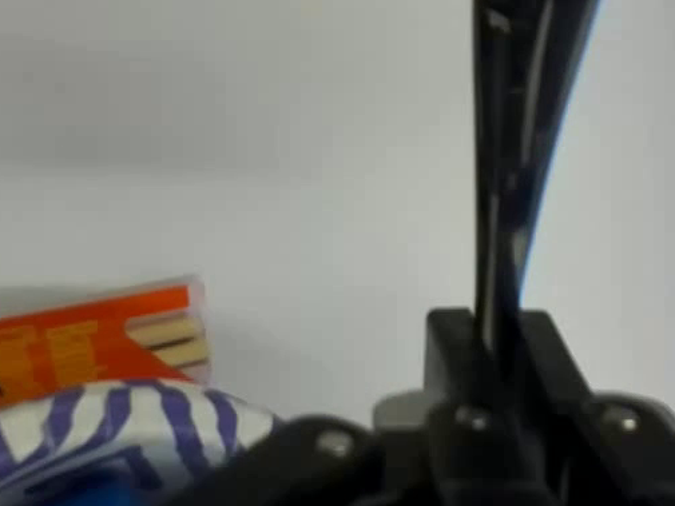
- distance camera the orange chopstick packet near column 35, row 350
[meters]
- Around 0.217m
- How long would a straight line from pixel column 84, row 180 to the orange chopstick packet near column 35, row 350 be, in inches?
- Around 1.6in
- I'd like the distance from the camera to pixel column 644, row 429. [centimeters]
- Around 12.7cm
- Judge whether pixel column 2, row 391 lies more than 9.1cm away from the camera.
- Yes
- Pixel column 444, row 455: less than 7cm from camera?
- No
